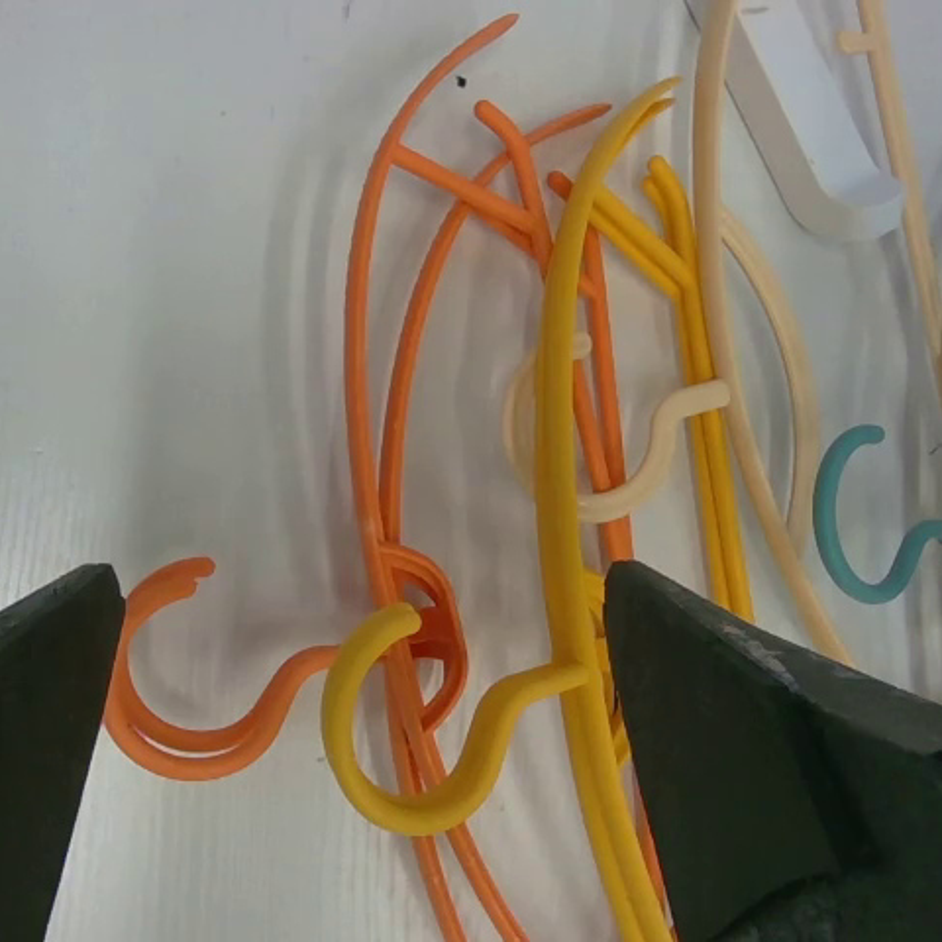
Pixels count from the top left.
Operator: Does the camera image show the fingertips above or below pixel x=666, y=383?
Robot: below
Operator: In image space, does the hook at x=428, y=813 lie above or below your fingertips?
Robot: below
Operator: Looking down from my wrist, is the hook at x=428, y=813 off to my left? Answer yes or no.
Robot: no
